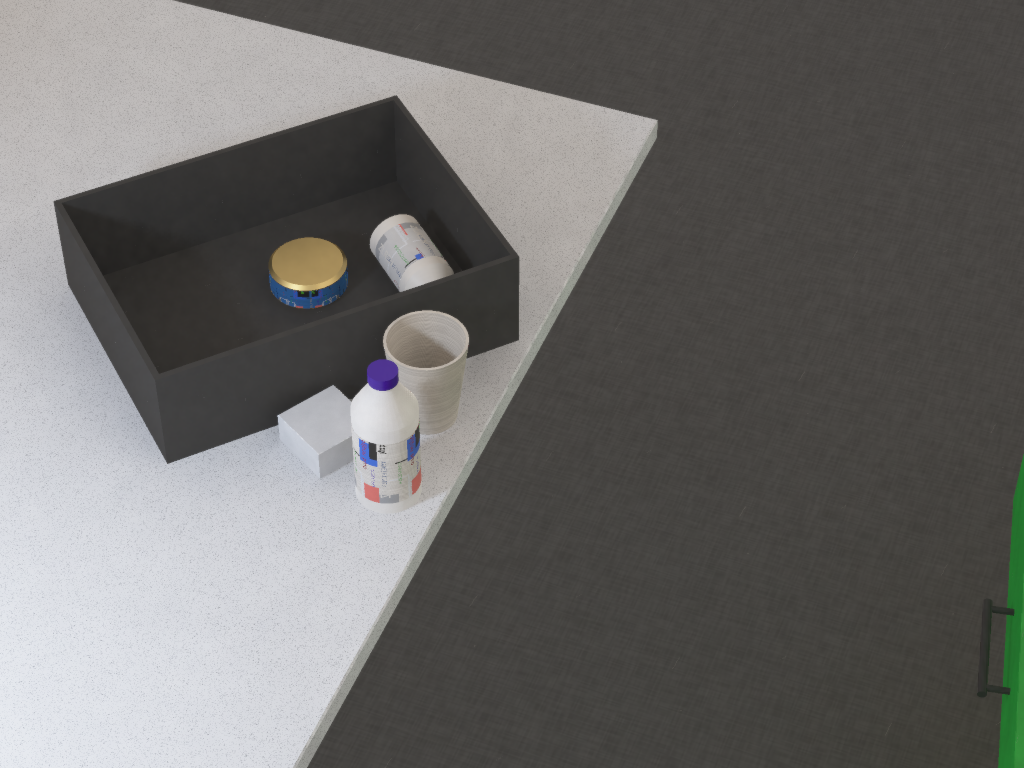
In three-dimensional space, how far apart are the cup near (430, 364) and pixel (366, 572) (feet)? 0.8ft.
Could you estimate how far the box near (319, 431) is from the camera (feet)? 7.8ft.
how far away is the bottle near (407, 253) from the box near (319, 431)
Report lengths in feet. 0.8ft.
